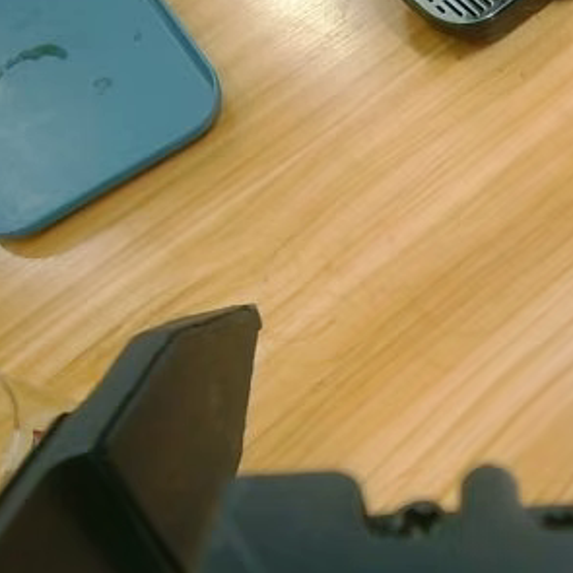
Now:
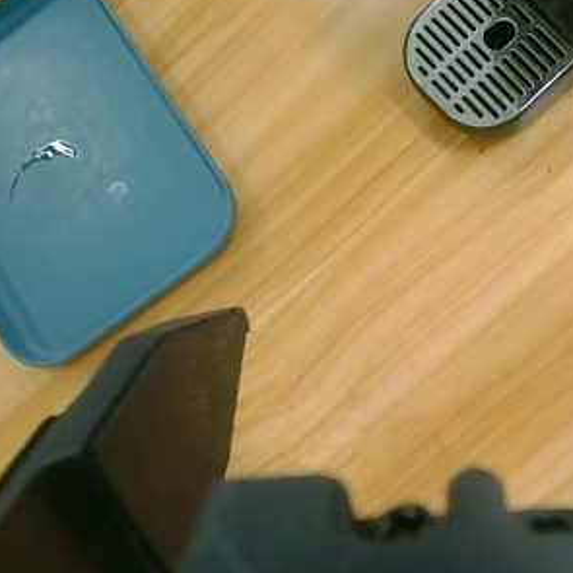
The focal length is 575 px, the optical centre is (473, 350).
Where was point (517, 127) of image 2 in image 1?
[492, 36]
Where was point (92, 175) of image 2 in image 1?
[77, 72]
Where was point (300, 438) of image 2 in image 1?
[273, 306]
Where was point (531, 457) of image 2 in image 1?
[511, 320]
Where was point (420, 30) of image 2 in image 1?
out of view
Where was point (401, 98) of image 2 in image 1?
[386, 14]
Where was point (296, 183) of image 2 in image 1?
[282, 81]
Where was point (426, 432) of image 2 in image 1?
[405, 298]
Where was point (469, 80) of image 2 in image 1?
out of view
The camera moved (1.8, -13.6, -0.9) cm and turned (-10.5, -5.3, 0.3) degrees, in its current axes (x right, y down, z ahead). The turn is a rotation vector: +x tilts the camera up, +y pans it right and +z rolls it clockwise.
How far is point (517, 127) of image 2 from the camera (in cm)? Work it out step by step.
Same point in image 1: (492, 36)
Lens distortion: small
Without the rotation = (492, 36) rotated by (10.5, 5.3, -0.3) degrees = (550, -122)
Parallax in y = -122 - 127 = -249 px
Pixels from centre = -122 - 350 = -472 px
Depth = (focal length · move down - pixels from centre · move ahead) / parallax = (575 · (-13.6) - (-472) · (-0.9)) / (-249) = (-7820 - 424.8) / (-249) = -8244.8 / (-249) = 33.1 cm
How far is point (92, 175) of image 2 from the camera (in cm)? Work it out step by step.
Same point in image 1: (77, 72)
Lens distortion: small
Without the rotation = (77, 72) rotated by (10.5, 5.3, -0.3) degrees = (111, -47)
Parallax in y = -47 - 175 = -222 px
Pixels from centre = -47 - 350 = -397 px
Depth = (focal length · move down - pixels from centre · move ahead) / parallax = (575 · (-13.6) - (-397) · (-0.9)) / (-222) = (-7820 - 357.3) / (-222) = -8177.3 / (-222) = 36.8 cm
